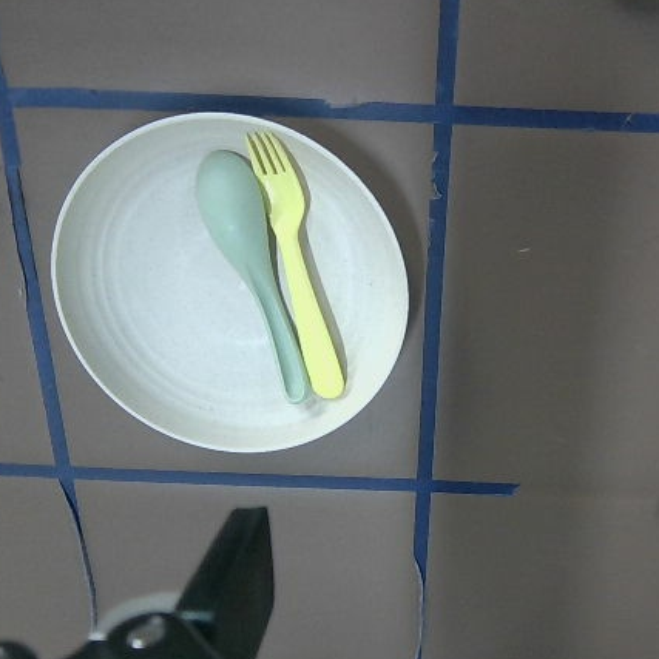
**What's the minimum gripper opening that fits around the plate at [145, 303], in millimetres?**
approximately 198 mm

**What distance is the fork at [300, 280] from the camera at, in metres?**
approximately 0.414 m

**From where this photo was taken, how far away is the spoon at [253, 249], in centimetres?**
approximately 40.1 cm

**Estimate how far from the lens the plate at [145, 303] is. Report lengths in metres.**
approximately 0.429 m

